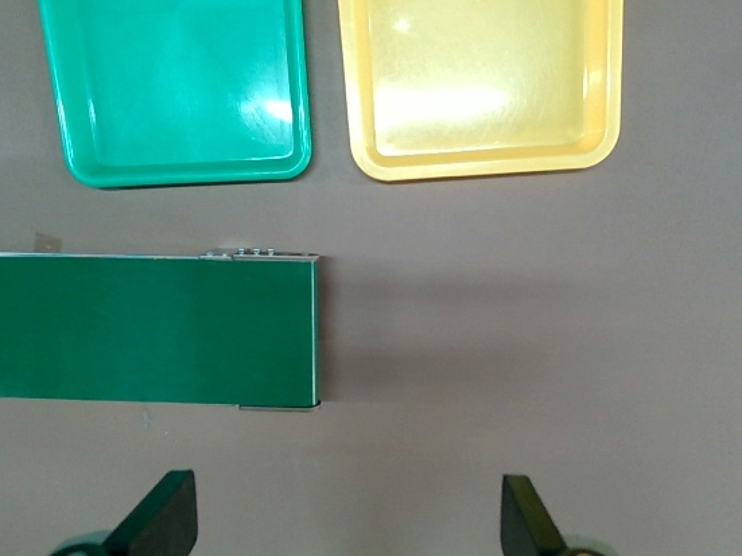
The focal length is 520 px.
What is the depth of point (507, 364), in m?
0.588
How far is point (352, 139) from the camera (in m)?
0.521
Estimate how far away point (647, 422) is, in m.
0.599
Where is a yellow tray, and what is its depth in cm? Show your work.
Pixel: (480, 72)
Edges: (345, 76), (620, 76)
Span in the image = 620 - 345 = 275 px
True span ≈ 26.7 cm
Distance = focal length × true span / span in the image = 520 × 26.7 / 275 = 50.5 cm
